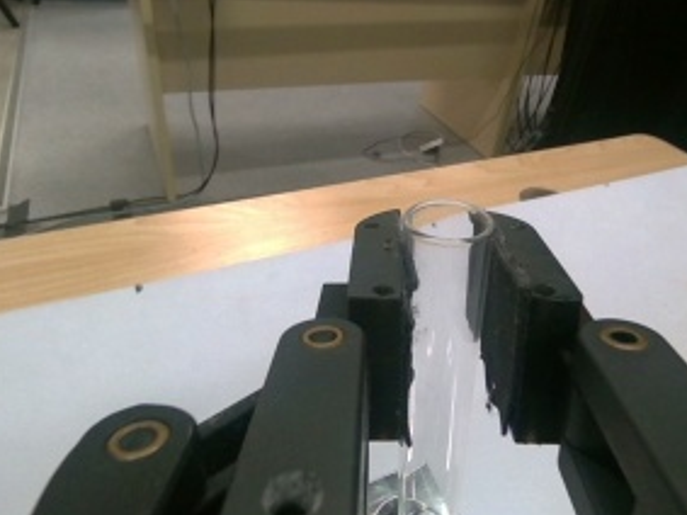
So which is further, the spot at pixel 35,40 or the spot at pixel 523,57?
The spot at pixel 35,40.
What is the distance between the camera and the spot at pixel 47,470?
0.23m.
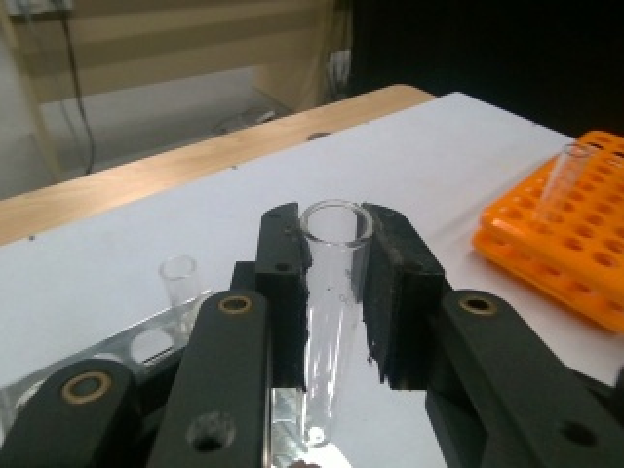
So which is further, the spot at pixel 127,34 or the test tube located at 332,301?
The spot at pixel 127,34.
What is the distance between the camera and the spot at pixel 240,314?
0.07m.
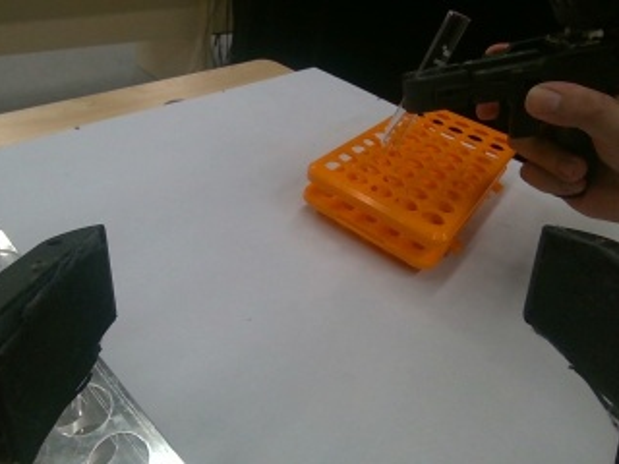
So which is further, the spot at pixel 331,418 or the tube located at 430,66?
The tube located at 430,66.
What is the distance between the camera and the orange rack located at 405,194?
0.34m.
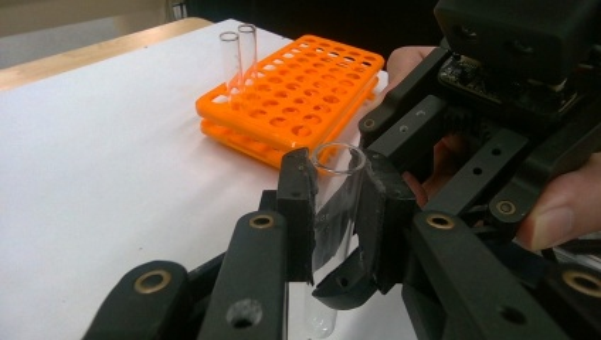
So which is further, the spot at pixel 342,34 or the spot at pixel 552,64?
The spot at pixel 342,34.
What is the distance between the camera and the spot at pixel 462,67?
0.13m.
